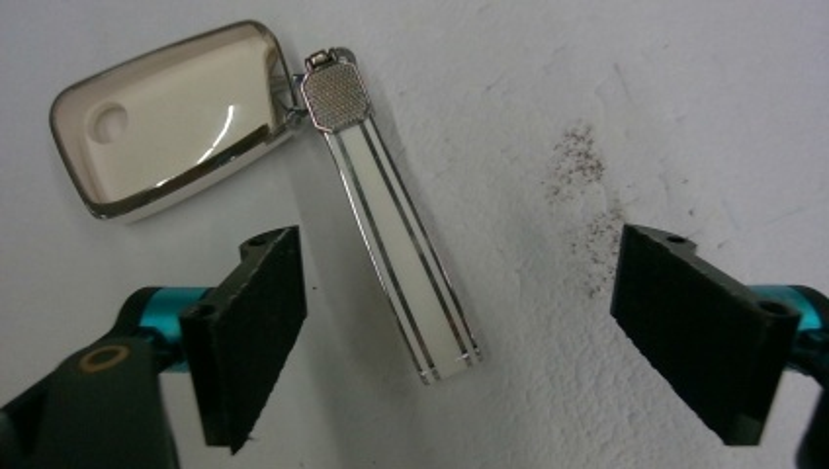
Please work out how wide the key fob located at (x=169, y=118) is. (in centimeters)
about 4.5 cm
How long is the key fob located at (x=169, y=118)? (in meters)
about 0.070 m
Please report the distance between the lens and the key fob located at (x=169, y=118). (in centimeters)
about 12.6 cm
